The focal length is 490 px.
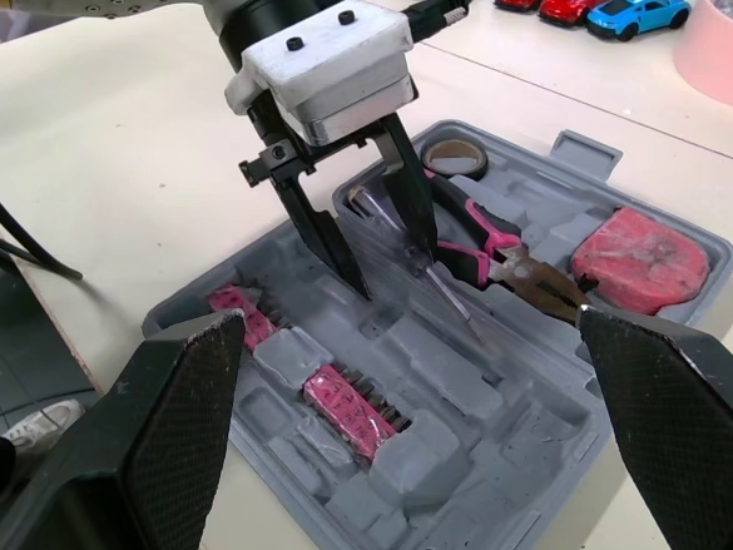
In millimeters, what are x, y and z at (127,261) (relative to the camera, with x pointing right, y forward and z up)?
(-150, 308, 9)

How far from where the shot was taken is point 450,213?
29.7cm

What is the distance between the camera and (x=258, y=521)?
0.201 meters

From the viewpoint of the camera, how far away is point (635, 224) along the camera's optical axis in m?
0.266

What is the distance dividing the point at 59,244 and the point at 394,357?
0.785 feet

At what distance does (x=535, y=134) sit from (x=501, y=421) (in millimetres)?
231

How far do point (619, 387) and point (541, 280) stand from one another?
171mm

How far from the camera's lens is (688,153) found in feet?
1.095

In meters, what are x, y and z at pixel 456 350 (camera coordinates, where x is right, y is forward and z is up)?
(0.042, 0.233, -0.035)

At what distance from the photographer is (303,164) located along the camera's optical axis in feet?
0.724

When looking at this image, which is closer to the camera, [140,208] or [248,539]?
[248,539]

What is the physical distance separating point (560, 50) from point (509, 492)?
15.98 inches

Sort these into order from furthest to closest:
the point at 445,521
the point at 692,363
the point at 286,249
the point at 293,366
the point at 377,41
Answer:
the point at 286,249 → the point at 293,366 → the point at 445,521 → the point at 377,41 → the point at 692,363

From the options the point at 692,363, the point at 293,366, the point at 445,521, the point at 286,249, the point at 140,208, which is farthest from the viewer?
the point at 140,208

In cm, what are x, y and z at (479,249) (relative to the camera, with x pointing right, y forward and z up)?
(6.2, 27.5, 1.4)

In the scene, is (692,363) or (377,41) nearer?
(692,363)

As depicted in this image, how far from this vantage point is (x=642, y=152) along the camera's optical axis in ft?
1.104

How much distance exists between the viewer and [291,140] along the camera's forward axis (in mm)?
215

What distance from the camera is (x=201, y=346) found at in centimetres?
7.9

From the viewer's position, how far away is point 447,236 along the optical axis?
28.3 cm

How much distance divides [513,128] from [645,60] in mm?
167

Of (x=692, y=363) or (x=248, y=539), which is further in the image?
(x=248, y=539)

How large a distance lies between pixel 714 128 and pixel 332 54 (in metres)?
0.334
